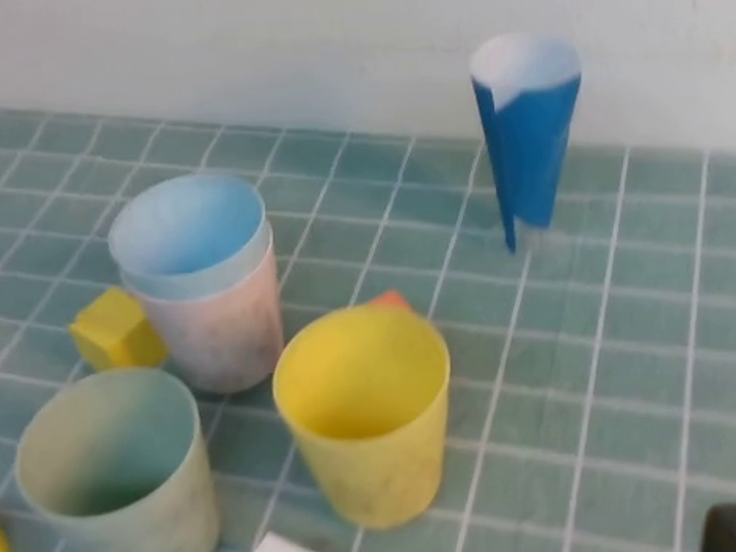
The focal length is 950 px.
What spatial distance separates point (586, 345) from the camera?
1.765 feet

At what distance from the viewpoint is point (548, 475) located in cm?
47.8

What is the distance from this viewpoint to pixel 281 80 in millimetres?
707

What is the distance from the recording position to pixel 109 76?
750 mm

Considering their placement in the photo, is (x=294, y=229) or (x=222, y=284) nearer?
(x=222, y=284)

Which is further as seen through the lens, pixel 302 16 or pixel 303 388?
pixel 302 16

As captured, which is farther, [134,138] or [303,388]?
[134,138]

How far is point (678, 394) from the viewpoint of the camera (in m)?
0.506

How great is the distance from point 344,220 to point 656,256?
8.03 inches

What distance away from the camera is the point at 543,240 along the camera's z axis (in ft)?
1.966

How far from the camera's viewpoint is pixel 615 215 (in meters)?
0.613

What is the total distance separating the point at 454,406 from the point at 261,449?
10.7cm

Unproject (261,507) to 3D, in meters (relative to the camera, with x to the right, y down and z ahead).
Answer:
(-0.055, 0.119, 0.483)

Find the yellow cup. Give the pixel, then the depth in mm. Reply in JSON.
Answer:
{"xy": [364, 417], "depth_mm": 486}

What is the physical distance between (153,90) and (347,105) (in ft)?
0.520

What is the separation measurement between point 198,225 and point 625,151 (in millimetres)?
312

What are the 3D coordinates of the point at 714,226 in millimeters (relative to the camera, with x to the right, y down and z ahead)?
(217, -31, 596)

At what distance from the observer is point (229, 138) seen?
72.6 centimetres
